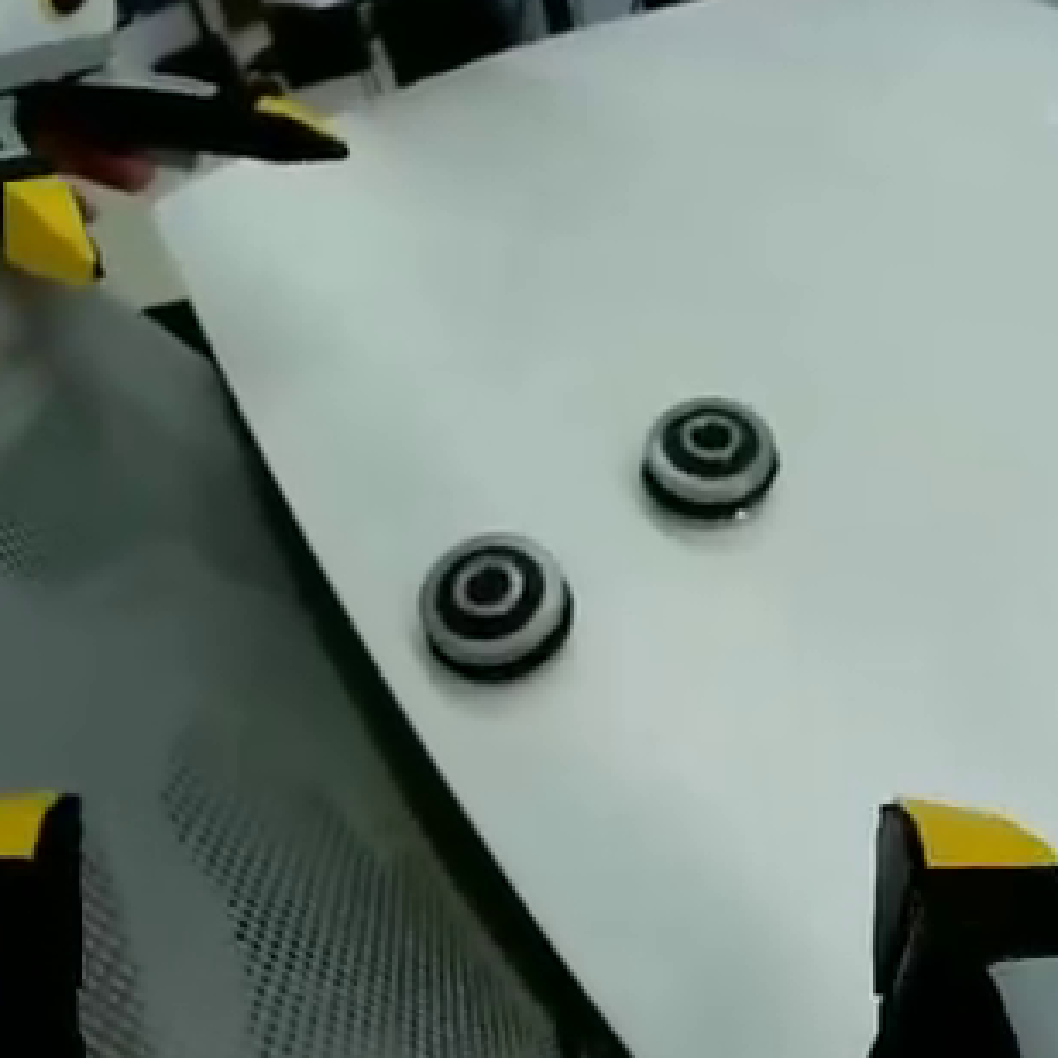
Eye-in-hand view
(1) Find the true width of the small metal wheel at x=496, y=592. Answer in cm. Roughly is fine.
Solution: Approximately 4 cm.
(2) Along the viewing direction, how far away is the small metal wheel at x=496, y=592? Answer in cm. Roughly is fine.
Solution: Approximately 20 cm.
